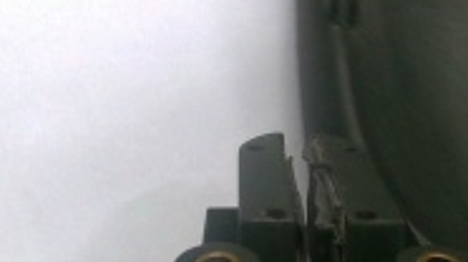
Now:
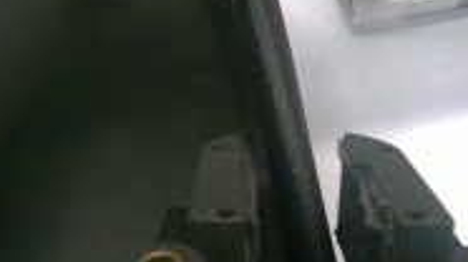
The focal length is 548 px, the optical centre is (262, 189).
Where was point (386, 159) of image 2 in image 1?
on the gripper
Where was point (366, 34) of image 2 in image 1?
out of view
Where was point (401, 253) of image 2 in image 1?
on the gripper
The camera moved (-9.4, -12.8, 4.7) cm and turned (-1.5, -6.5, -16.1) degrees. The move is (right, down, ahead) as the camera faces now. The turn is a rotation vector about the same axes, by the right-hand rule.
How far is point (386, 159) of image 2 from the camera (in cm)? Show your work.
In image 1: it moves with the camera, so can't triangulate
Depth by eye ≈ 9.9 cm
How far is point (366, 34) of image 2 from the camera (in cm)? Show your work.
In image 1: out of view, so can't triangulate
Depth by eye ≈ 17.2 cm
